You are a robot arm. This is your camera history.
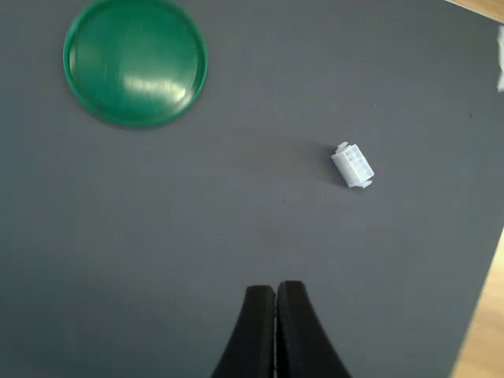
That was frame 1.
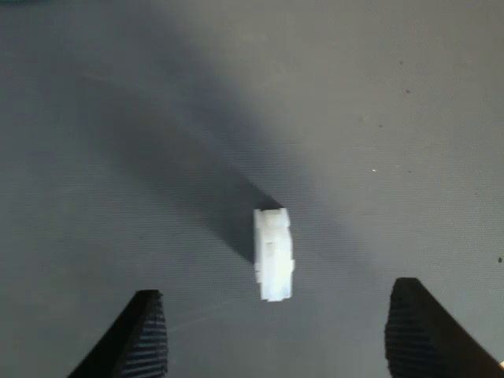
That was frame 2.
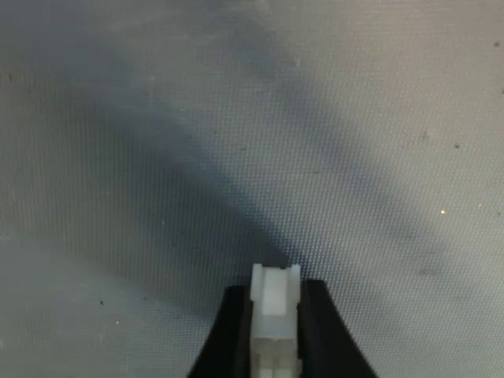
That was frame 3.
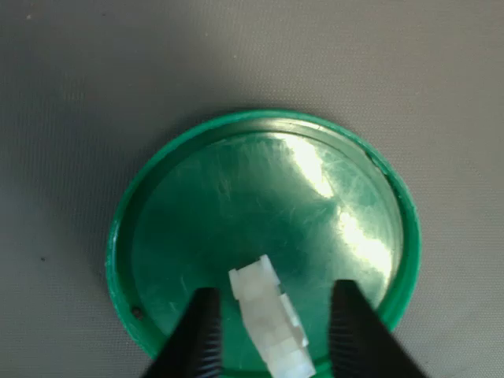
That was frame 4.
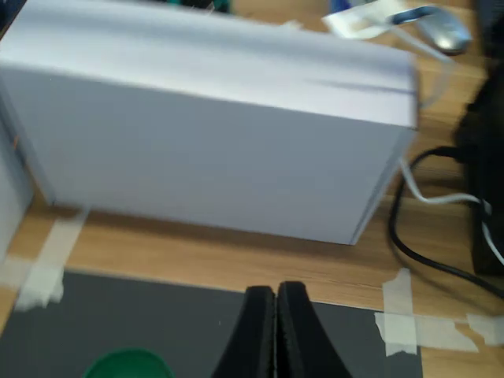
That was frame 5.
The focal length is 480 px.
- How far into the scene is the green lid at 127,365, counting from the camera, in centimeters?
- 42.6cm
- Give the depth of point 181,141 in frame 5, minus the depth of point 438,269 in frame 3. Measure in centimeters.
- 27.8cm
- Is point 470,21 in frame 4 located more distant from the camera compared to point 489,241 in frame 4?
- No
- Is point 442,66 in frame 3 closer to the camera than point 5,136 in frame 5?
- Yes
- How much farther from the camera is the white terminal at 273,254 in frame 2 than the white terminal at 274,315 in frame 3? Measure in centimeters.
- 5.4cm
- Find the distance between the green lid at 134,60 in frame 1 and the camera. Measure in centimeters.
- 30.4cm
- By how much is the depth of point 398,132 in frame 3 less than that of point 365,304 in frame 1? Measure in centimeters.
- 20.7cm
